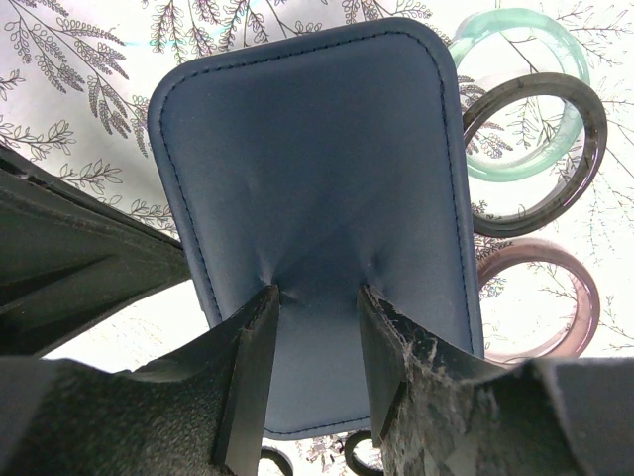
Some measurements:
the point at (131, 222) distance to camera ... 6.2 inches
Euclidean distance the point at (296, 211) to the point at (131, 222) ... 2.8 inches
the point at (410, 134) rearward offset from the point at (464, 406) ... 3.2 inches
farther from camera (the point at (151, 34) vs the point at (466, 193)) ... the point at (151, 34)
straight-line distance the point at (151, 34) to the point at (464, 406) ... 7.4 inches
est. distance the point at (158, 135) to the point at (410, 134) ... 3.3 inches
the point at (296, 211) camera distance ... 5.4 inches
